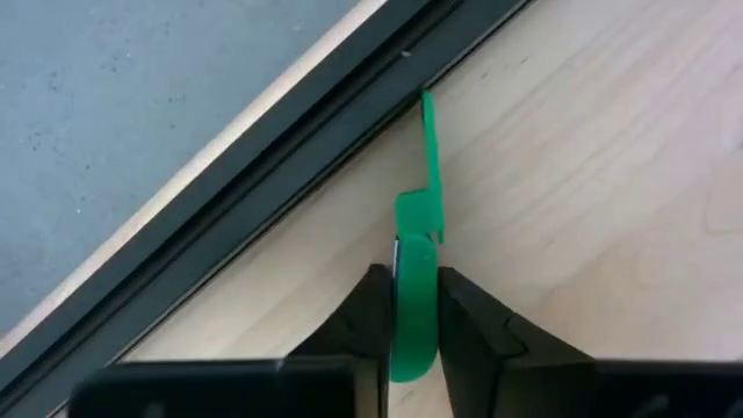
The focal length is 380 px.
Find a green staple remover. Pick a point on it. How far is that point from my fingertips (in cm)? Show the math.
Where the fingertips would meet: pixel (409, 279), depth ≈ 11.0 cm
Green staple remover: pixel (419, 207), depth ≈ 9.1 cm
Forward = object depth - fingertip depth = 9.1 - 11.0 = -1.9 cm
Right of the fingertips ≈ 0.1 cm
Down from the fingertips ≈ -2.1 cm
Distance = √(forward² + right² + down²) = √((-1.9)² + 0.1² + (-2.1)²) = 2.8 cm
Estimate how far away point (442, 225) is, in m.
0.091
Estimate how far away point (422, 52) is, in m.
0.087
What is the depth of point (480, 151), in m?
0.091
